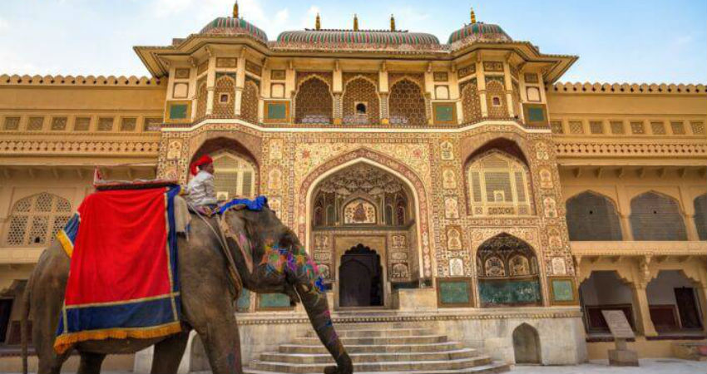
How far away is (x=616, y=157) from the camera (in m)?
14.3

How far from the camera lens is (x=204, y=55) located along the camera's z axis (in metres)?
13.6

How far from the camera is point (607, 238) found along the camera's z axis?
47.4 feet

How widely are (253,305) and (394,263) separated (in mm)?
4722

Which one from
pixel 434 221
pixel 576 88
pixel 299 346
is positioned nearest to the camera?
pixel 299 346

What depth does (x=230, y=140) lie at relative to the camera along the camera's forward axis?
41.9ft

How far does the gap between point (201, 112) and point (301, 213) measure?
4087 mm

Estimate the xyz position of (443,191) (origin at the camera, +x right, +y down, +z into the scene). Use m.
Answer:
(2.53, 0.13, 13.09)

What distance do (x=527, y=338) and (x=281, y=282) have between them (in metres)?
10.2

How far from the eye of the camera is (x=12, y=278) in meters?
12.8

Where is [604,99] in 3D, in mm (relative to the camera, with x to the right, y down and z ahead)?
(8269, -2894, 15383)

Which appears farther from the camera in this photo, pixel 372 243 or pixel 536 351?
pixel 372 243

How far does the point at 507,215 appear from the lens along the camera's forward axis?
12922 millimetres

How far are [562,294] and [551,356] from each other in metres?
1.64

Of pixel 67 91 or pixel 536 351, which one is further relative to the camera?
pixel 67 91

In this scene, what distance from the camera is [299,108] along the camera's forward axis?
47.1 feet

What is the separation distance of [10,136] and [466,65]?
1380cm

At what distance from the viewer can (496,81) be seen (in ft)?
45.3

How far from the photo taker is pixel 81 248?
3449 mm

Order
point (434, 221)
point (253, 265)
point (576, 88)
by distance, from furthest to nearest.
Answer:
point (576, 88)
point (434, 221)
point (253, 265)

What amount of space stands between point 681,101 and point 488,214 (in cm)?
832

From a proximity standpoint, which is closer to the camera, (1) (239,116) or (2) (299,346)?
(2) (299,346)

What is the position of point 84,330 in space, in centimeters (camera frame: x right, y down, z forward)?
(-187, 100, 325)
